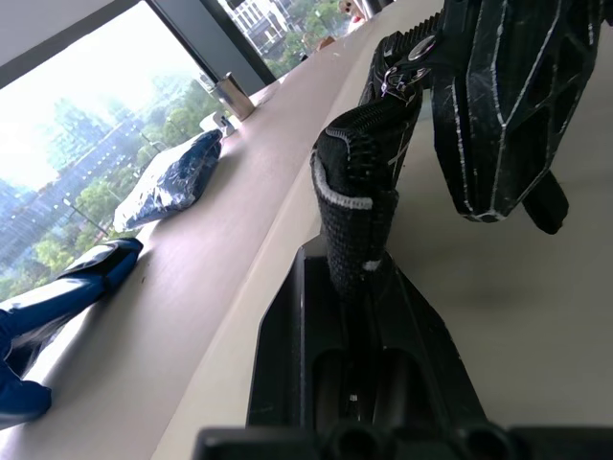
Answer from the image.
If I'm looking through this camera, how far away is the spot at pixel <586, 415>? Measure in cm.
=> 10.8cm, roughly.
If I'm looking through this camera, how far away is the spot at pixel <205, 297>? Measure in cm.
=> 29.9cm, roughly.
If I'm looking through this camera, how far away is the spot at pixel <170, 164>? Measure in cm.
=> 52.3cm, roughly.
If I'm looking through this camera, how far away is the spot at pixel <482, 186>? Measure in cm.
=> 8.3cm, roughly.
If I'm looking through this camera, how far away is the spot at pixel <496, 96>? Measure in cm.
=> 7.5cm, roughly.
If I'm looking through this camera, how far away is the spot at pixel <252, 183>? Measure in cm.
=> 41.6cm, roughly.
